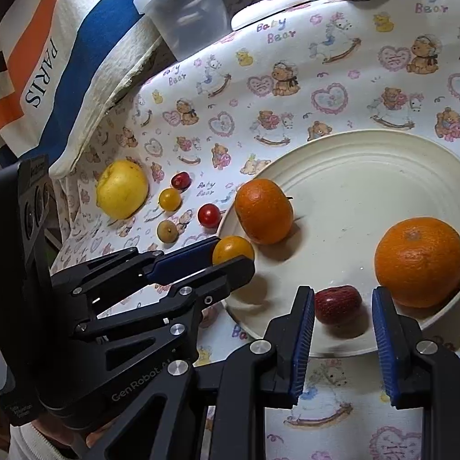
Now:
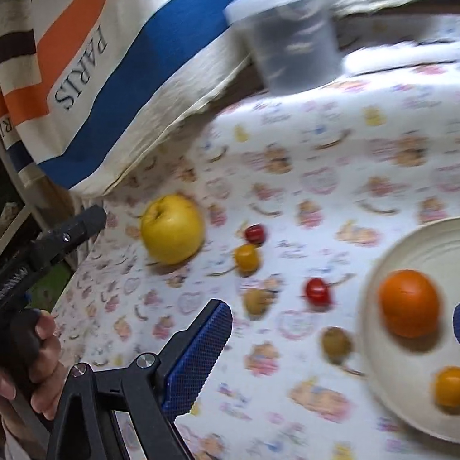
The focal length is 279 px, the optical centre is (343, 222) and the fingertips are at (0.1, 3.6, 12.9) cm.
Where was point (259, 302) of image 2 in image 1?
[166, 231]
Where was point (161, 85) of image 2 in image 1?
[95, 72]
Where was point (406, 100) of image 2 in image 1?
[269, 36]
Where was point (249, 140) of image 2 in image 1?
[164, 101]
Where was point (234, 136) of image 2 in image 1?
[153, 100]
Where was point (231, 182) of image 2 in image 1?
[161, 140]
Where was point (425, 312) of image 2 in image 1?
[268, 217]
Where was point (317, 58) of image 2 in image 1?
[208, 23]
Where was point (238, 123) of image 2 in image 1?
[154, 89]
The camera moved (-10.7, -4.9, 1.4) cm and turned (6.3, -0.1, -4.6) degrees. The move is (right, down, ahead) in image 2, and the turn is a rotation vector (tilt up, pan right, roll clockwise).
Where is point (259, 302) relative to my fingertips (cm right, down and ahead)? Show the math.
Same point in image 1: (166, 231)
Lens distortion: too large to triangulate
Estimated depth ≈ 23.1 cm
Right of the camera ≈ -7.5 cm
Down from the camera ≈ 7.1 cm
Offset = (right, down, depth) - fingertips = (-7.5, 7.1, 23.1) - (0.1, 3.6, 12.9) = (-7.6, 3.5, 10.2) cm
Between the fingers? no
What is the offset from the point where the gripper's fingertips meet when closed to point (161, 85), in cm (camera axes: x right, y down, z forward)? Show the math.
Same point in image 1: (95, 72)
Lens distortion: too large to triangulate
Estimated depth ≈ 19.8 cm
Right of the camera ≈ -17.2 cm
Down from the camera ≈ -12.9 cm
Offset = (right, down, depth) - fingertips = (-17.2, -12.9, 19.8) - (0.1, 3.6, 12.9) = (-17.3, -16.5, 6.9) cm
Between the fingers? no
